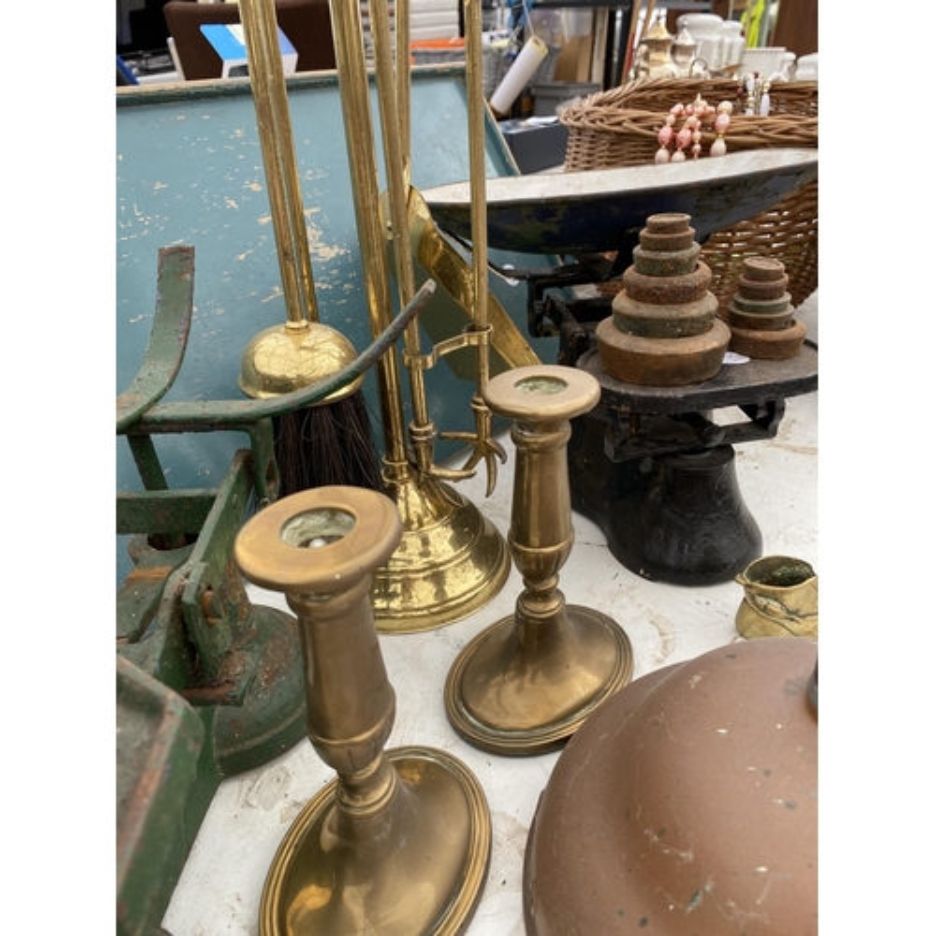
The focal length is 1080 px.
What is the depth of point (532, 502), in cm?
65.6
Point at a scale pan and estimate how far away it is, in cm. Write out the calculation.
Position in the image: (622, 201)
Endpoints: (438, 223), (817, 175)
Span in pixels = sqrt((817 - 438)^2 + (223 - 175)^2) = 382 px
Real span: about 27.2 cm
Distance = focal length * real span / span in pixels = 1080 * 27.2 / 382 = 76.9 cm
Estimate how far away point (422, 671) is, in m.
0.75
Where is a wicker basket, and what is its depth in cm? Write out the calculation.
Position in the image: (637, 145)
Endpoints: (594, 94), (817, 234)
Span in pixels = sqrt((817 - 594)^2 + (234 - 94)^2) = 263 px
Real span: about 23.6 cm
Distance = focal length * real span / span in pixels = 1080 * 23.6 / 263 = 96.9 cm
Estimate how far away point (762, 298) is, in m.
0.77
